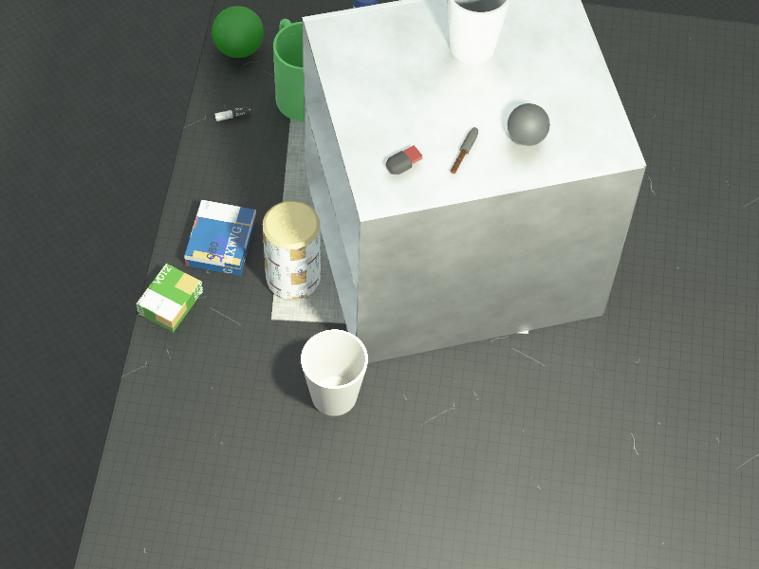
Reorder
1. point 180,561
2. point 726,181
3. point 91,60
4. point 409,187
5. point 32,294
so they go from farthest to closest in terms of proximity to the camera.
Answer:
point 91,60
point 32,294
point 726,181
point 180,561
point 409,187

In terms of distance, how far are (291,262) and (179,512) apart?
1.021ft

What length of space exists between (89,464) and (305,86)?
94.5cm

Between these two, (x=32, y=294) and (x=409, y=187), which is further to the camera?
(x=32, y=294)

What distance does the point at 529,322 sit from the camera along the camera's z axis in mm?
1959

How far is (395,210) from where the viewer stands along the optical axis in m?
1.69

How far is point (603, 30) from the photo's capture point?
2.22m

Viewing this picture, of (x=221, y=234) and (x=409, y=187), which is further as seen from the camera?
(x=221, y=234)

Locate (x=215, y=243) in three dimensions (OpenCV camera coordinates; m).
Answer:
(-0.197, -0.050, 1.999)

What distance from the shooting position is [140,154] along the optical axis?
2.93 meters

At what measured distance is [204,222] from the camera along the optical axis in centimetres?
201.4

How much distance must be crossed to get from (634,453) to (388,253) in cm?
39.1

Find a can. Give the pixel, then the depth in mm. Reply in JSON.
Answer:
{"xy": [292, 249], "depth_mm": 1888}

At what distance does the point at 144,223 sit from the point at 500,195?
1.26m

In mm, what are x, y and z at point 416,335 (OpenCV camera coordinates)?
(42, 59, 1917)

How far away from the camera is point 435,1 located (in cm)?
183.4

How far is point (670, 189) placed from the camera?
2.09 m

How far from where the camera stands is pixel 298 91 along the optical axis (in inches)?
81.61

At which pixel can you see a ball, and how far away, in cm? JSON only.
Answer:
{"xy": [237, 31], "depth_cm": 212.5}
